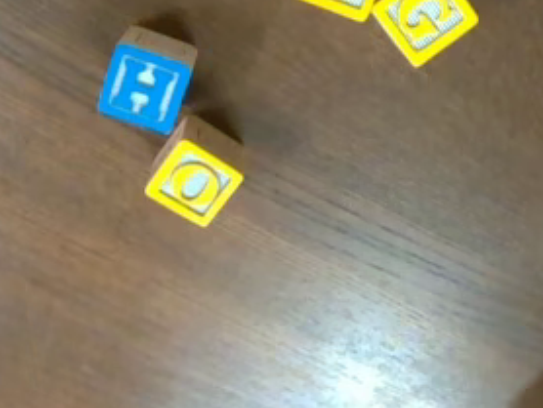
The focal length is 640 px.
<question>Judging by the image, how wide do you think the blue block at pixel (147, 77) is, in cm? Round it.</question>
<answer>3</answer>
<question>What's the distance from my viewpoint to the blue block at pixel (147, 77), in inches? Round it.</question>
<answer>10</answer>
